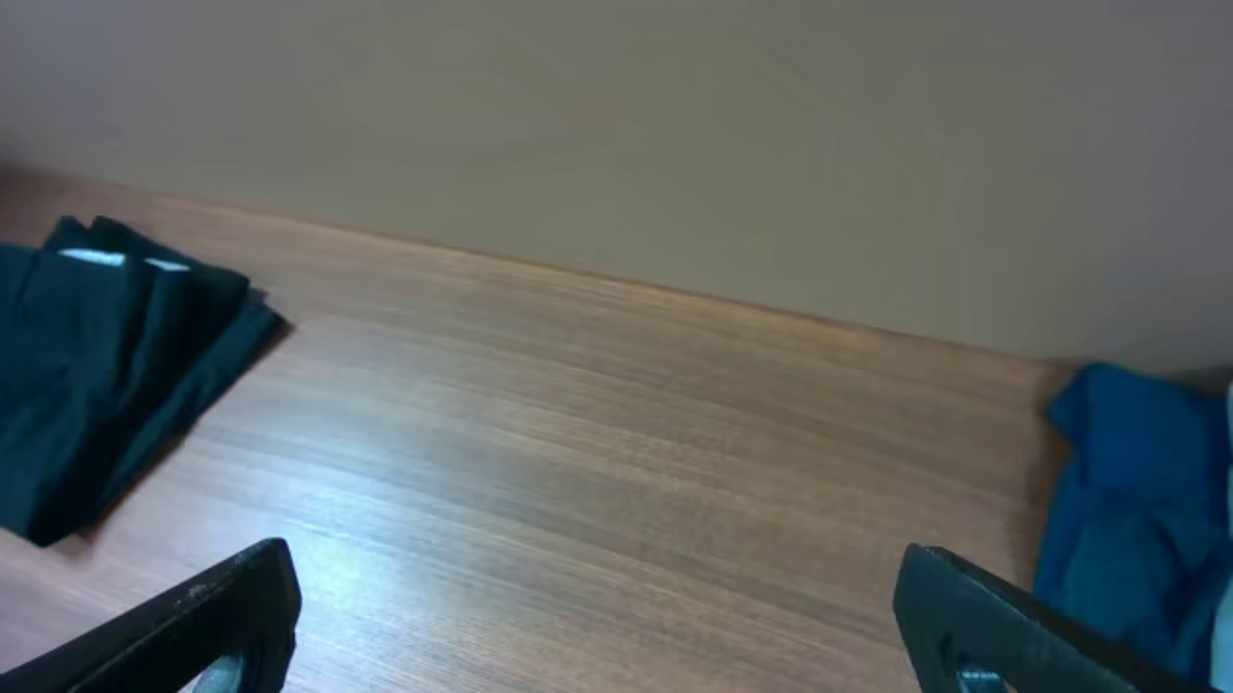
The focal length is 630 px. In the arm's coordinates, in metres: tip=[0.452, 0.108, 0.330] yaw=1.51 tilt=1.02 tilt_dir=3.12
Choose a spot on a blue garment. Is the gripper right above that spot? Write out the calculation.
Blue garment: pixel (1137, 549)
Where the gripper would land: below the picture
Offset right in the picture ≈ 0.291 m
Offset up in the picture ≈ 0.081 m
Picture right, in the arm's axes = (cos(yaw), sin(yaw)) = (cos(1.51), sin(1.51)) = (0.061, 0.998)
Picture up, in the arm's axes = (-sin(yaw), cos(yaw)) = (-0.998, 0.061)
Move = offset right × picture right + offset up × picture up = 0.291 × (0.061, 0.998) + 0.081 × (-0.998, 0.061) = (-0.063, 0.295) m
Target = tip + move = (0.452, 0.108) + (-0.063, 0.295) = (0.389, 0.403) m
Length of the move = √((-0.063)² + 0.295²) = 0.302 m
Lined up (within 0.02 m)? 0.302 ≥ 0.02, so no
